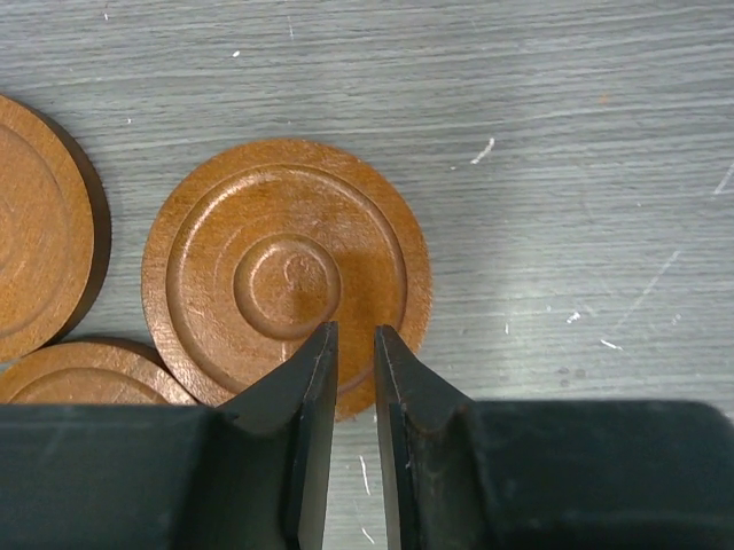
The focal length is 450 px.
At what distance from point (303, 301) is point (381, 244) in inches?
1.43

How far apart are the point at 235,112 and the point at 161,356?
0.101 m

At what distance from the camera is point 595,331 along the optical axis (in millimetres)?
172

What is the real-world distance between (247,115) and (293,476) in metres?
0.145

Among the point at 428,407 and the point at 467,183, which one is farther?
the point at 467,183

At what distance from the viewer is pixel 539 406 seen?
34 mm

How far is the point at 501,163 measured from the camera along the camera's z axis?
16.9 centimetres

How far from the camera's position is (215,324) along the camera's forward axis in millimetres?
171

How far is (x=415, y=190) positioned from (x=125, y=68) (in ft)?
0.403

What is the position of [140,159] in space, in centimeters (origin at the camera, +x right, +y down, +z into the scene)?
(-8.7, -4.8, 17.7)

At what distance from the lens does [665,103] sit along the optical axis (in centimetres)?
16.4

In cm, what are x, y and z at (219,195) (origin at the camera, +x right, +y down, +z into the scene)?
(-5.2, -3.1, 16.6)

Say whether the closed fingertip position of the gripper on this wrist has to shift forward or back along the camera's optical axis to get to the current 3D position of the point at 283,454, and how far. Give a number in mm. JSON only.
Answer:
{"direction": "back", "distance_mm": 91}

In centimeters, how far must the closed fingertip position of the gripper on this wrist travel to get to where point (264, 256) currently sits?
4.7

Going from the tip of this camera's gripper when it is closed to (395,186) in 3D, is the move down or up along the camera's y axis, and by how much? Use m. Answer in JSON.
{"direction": "up", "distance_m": 0.054}

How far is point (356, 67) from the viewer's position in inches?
6.66

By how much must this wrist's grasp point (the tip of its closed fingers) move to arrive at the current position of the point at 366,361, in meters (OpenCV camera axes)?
(0.004, 0.013, 0.020)

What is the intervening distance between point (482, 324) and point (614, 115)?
92 mm

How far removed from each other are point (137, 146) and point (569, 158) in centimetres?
16.7

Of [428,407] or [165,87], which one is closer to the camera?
[428,407]

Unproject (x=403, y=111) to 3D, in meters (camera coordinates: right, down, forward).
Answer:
(0.016, -0.064, 0.169)

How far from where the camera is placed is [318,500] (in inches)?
3.96

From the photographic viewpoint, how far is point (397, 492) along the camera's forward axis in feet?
0.228

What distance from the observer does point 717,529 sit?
0.094 feet

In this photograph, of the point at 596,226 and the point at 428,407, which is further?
the point at 596,226
